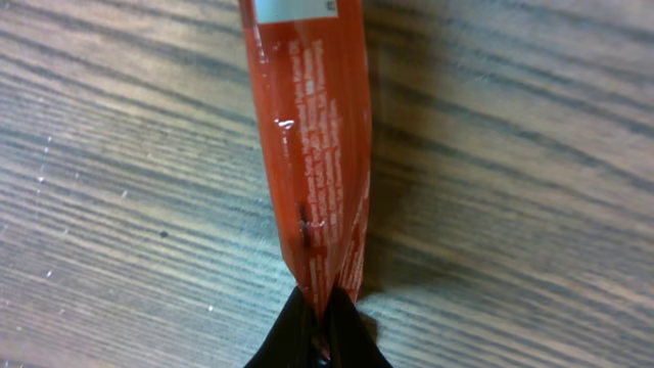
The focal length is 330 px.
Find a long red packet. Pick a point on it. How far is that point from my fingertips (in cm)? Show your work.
Where the fingertips would meet: pixel (323, 304), depth ~ 9.5 cm
Long red packet: pixel (305, 40), depth ~ 6.4 cm
Ahead = object depth - fingertip depth = 6.4 - 9.5 = -3.1 cm
Right of the fingertips ~ -0.4 cm
Down from the fingertips ~ -6.2 cm
Distance = sqrt(ahead**2 + right**2 + down**2) = sqrt((-3.1)**2 + (-0.4)**2 + (-6.2)**2) = 6.9 cm
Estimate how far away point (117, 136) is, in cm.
9.2
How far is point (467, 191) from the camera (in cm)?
8.2
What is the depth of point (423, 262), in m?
0.091
